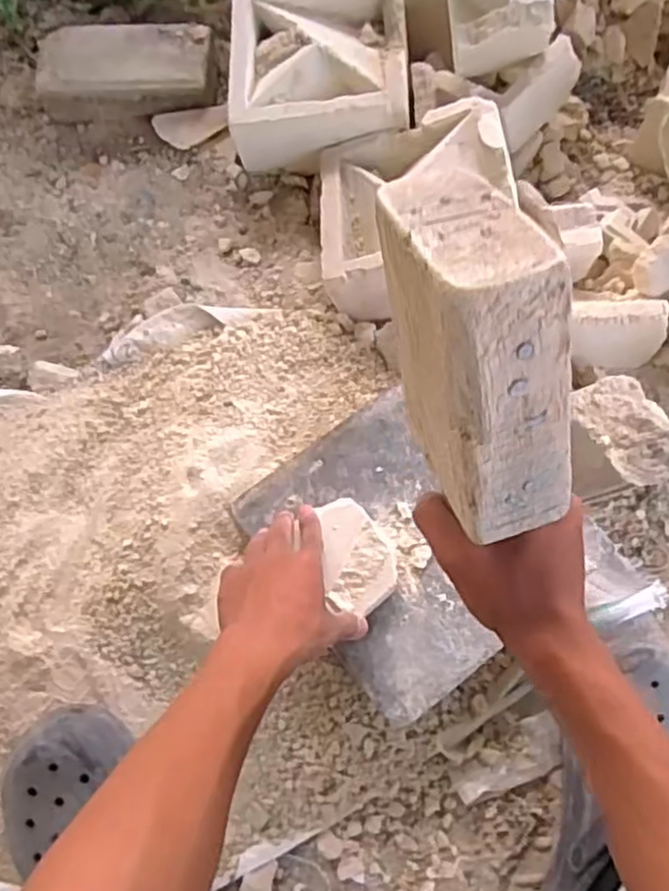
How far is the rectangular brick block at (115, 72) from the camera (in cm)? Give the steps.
Edge pixels: (35, 76), (215, 65)
Physical span ≈ 22.5 cm
Span in pixels = sqrt((215 - 35)^2 + (76 - 65)^2) = 180 px
Focal length ≈ 700 px
Distance = focal length * physical span / span in pixels = 700 * 22.5 / 180 = 87.5 cm
